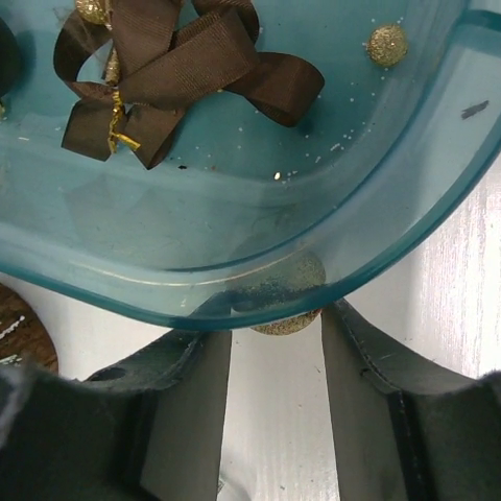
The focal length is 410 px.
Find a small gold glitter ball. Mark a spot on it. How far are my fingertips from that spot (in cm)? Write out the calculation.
Where the fingertips would meet: pixel (276, 299), depth ≈ 14.9 cm
Small gold glitter ball: pixel (387, 42), depth ≈ 14.3 cm
Ahead = object depth - fingertip depth = 14.3 - 14.9 = -0.6 cm
Right of the fingertips ≈ 3.9 cm
Down from the fingertips ≈ -9.1 cm
Distance = √(ahead² + right² + down²) = √((-0.6)² + 3.9² + (-9.1)²) = 9.9 cm
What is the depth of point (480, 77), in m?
0.069
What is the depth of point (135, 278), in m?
0.103
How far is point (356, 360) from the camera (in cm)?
8.4
